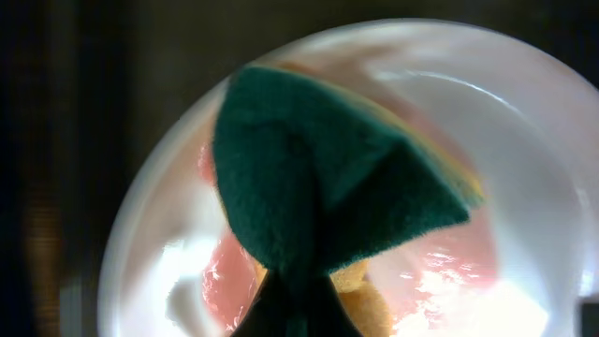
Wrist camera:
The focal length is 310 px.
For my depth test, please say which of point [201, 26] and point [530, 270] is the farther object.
point [530, 270]
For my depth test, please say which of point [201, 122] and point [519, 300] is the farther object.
point [519, 300]
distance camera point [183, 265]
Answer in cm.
11.0cm
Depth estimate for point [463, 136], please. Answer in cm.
11.2cm
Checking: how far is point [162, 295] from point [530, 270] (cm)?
14.4cm
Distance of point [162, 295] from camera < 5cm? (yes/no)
no
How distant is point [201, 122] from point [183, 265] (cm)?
5.2cm
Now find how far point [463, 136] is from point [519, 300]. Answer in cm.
7.3cm
